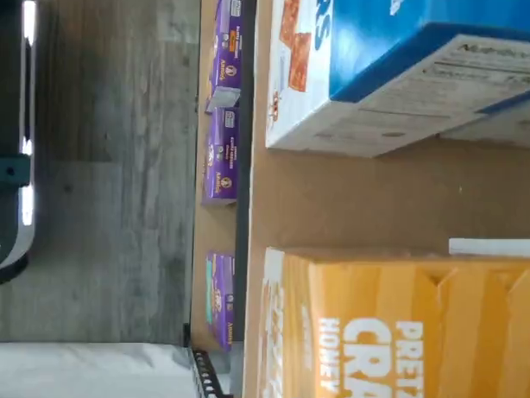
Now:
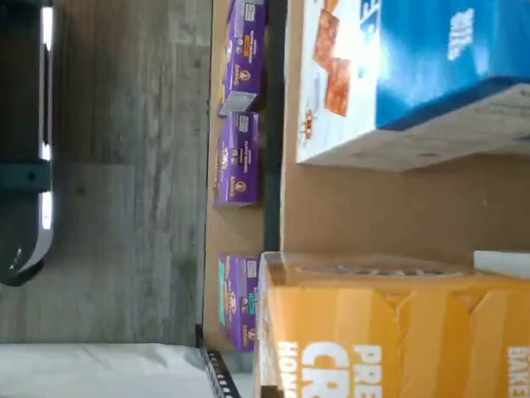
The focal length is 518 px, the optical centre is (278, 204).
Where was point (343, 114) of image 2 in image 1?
[303, 89]
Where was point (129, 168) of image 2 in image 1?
[117, 166]
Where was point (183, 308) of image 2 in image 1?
[171, 307]
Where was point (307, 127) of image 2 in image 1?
[274, 109]
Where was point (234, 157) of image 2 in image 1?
[220, 153]
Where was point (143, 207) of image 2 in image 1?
[131, 205]
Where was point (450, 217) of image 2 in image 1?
[424, 204]
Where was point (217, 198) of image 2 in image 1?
[204, 195]
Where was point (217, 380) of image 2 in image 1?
[201, 379]
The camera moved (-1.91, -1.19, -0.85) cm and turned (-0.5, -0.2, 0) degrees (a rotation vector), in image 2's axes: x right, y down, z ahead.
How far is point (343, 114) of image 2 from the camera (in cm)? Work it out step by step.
Match in image 1: (303, 89)
Lens distortion: small
Without the rotation = (303, 89) rotated by (0.5, 0.2, 0) degrees = (305, 84)
Shift in x = 305 - 343 = -38 px
Pixels from centre = 305 - 278 = 27 px
Depth = (focal length * move right - pixels from centre * move ahead) / shift = (518 * (-1.91) - 27 * (-0.85)) / (-38) = (-989.38 - (-22.95)) / (-38) = -966.43 / (-38) = 25.4 cm
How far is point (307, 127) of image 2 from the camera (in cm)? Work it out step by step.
Match in image 1: (274, 109)
Lens distortion: small
Without the rotation = (274, 109) rotated by (0.5, 0.2, 0) degrees = (276, 104)
Shift in x = 276 - 307 = -31 px
Pixels from centre = 276 - 278 = -2 px
Depth = (focal length * move right - pixels from centre * move ahead) / shift = (518 * (-1.91) - (-2) * (-0.85)) / (-31) = (-989.38 - 1.7) / (-31) = -991.08 / (-31) = 32.0 cm
